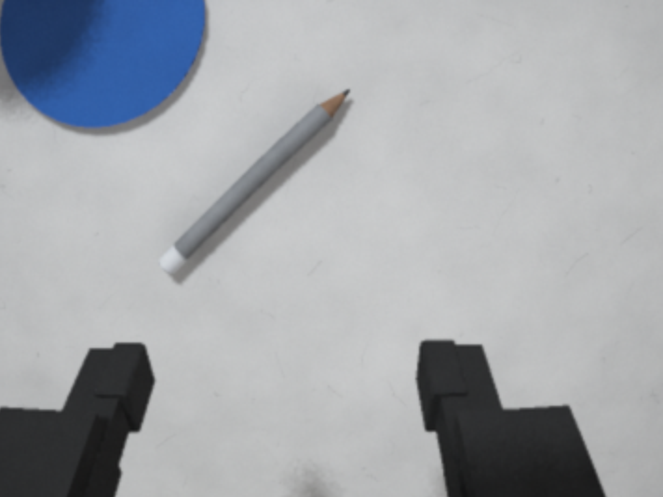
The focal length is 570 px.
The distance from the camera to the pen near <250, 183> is 22cm.
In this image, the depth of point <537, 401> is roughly 28cm.
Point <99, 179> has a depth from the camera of 22cm.
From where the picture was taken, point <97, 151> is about 22cm away.
